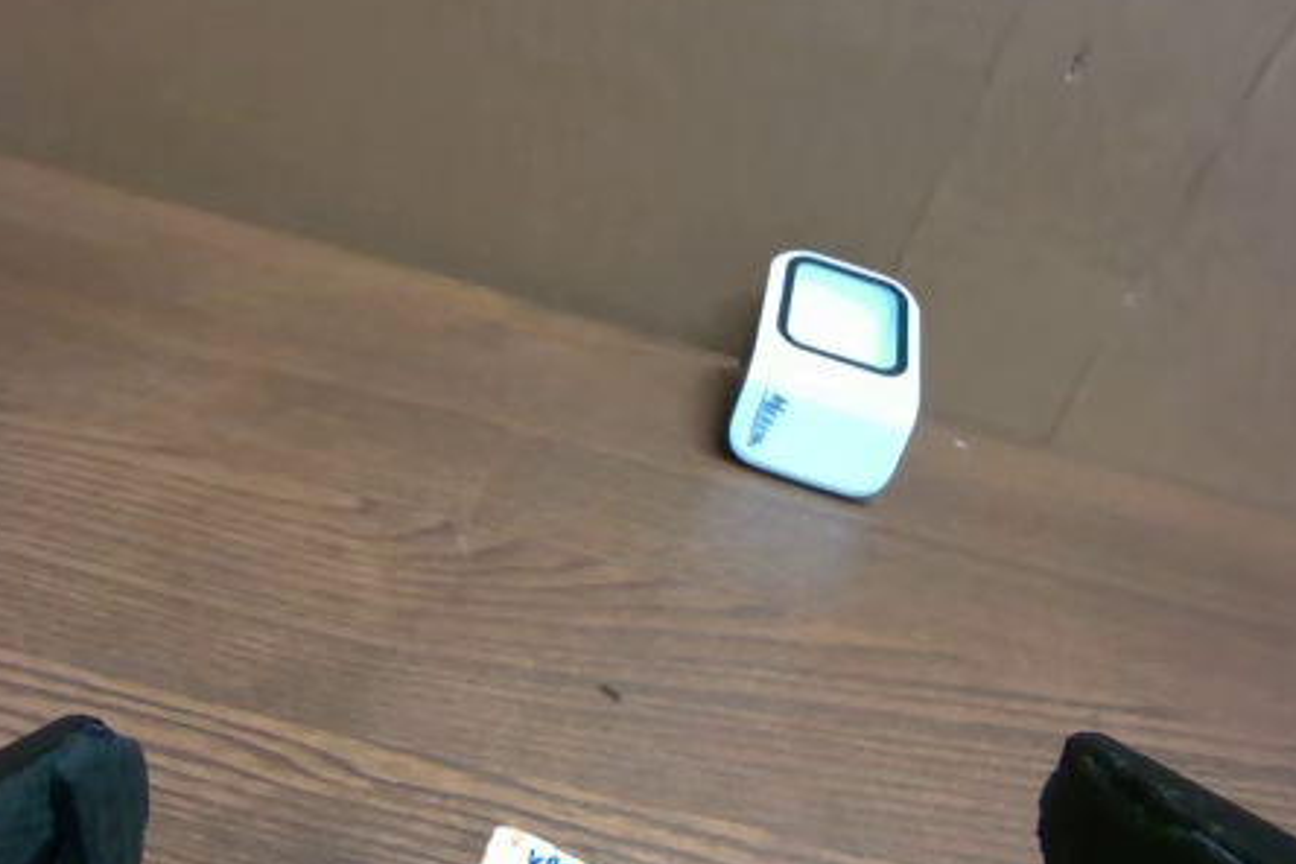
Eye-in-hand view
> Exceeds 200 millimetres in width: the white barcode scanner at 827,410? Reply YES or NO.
NO
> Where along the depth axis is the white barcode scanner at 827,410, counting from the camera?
19.1 inches
